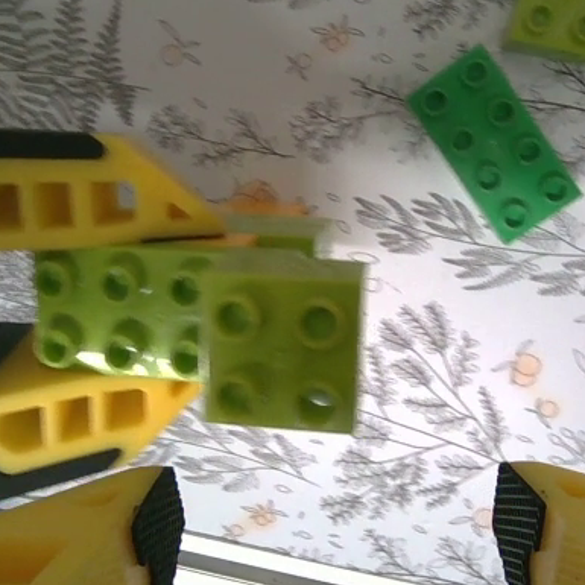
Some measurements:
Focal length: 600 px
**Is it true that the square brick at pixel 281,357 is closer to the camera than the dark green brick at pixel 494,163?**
Yes

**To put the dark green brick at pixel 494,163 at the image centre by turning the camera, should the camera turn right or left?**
Right

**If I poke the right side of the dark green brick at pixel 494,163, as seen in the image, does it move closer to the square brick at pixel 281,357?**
Yes

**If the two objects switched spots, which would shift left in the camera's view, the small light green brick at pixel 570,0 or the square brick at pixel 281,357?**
The small light green brick

